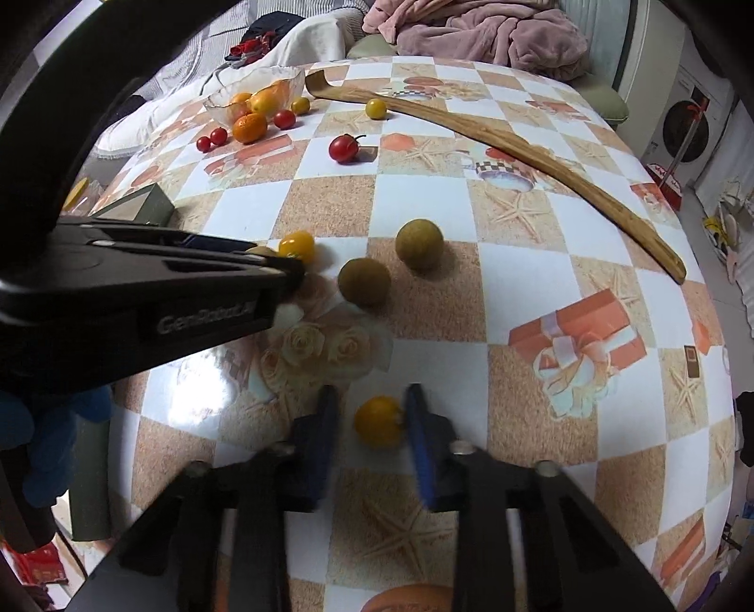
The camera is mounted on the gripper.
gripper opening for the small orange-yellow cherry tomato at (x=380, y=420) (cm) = 2.0
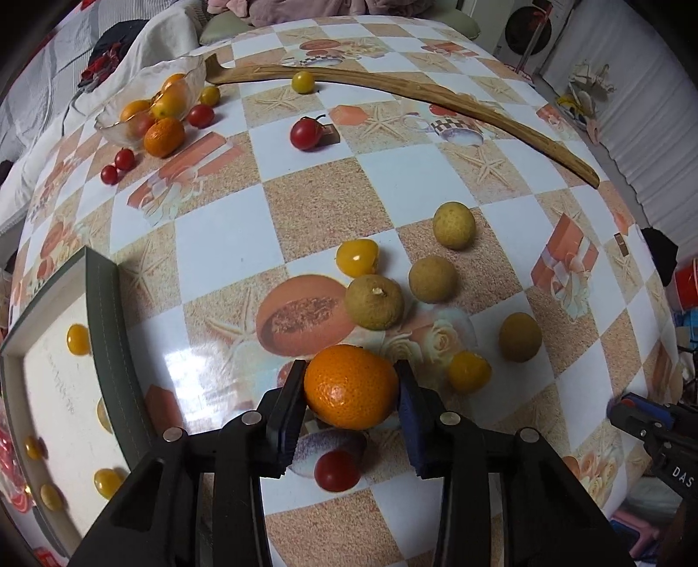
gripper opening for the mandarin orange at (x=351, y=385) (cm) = 3.6
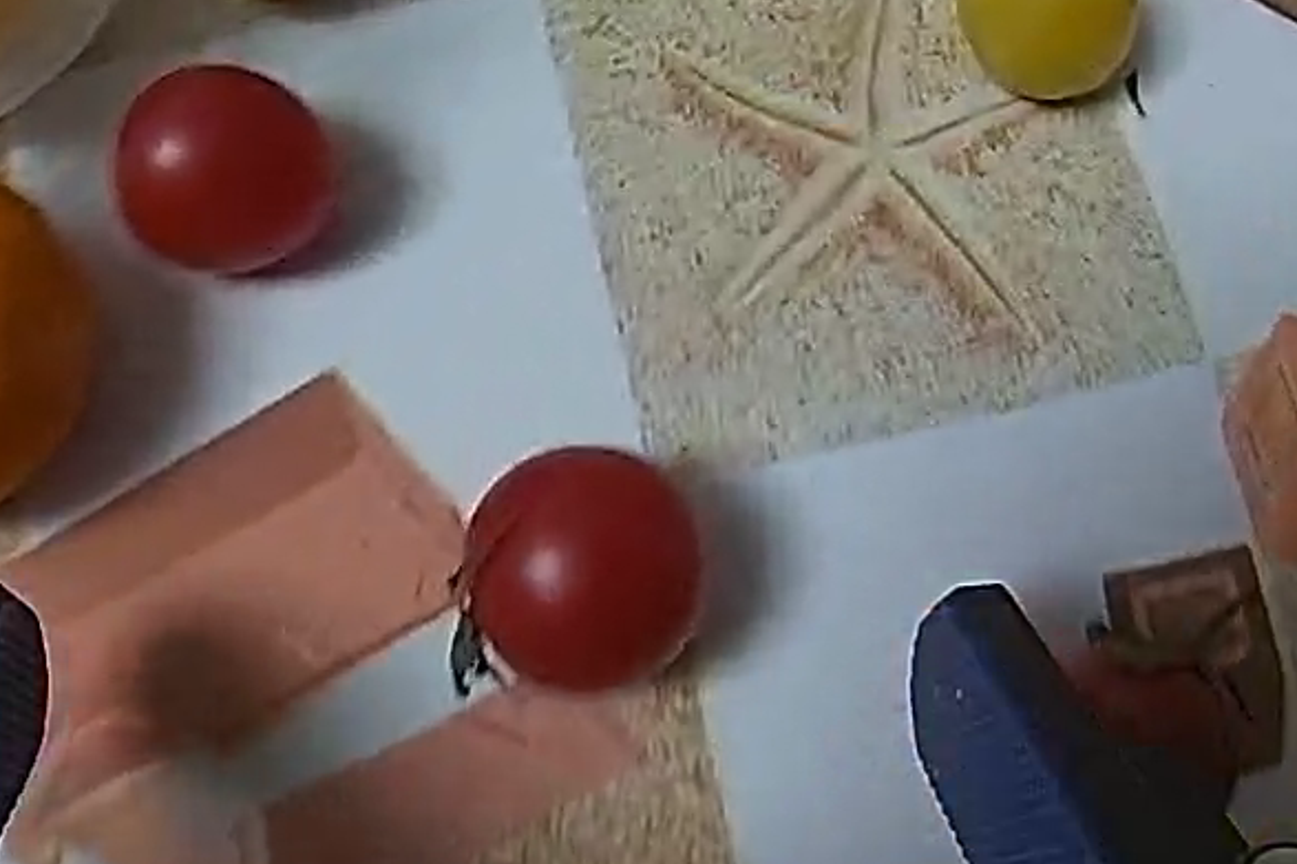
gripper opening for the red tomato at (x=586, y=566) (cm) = 2.2
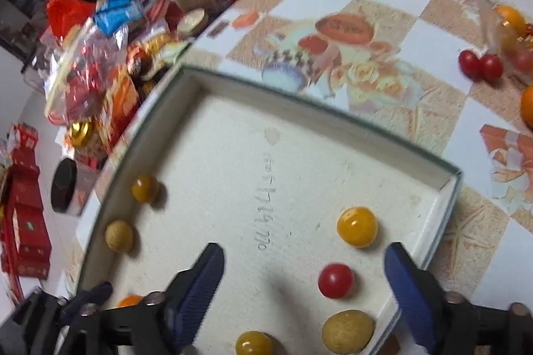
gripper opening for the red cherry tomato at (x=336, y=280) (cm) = 2.0
